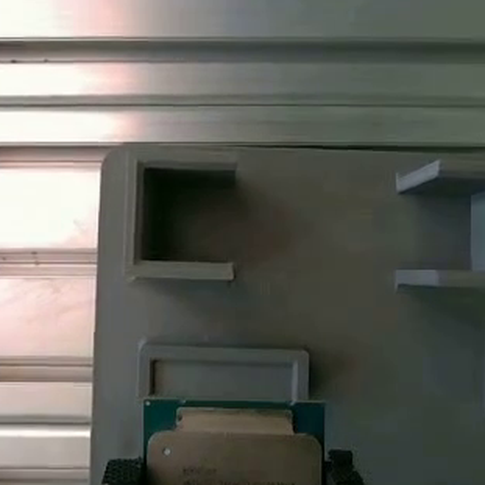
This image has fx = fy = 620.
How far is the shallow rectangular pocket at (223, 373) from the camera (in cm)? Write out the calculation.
Physical size ≈ 5.7 cm
Edge pixels: (138, 369), (308, 377)
Size in the image = sqrt((308 - 138)^2 + (377 - 369)^2) = 170 px
Distance = focal length * physical size / size in the image = 620 * 5.7 / 170 = 20.8 cm
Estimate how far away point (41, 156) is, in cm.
23.6
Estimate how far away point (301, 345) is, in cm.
22.2
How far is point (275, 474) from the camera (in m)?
0.149
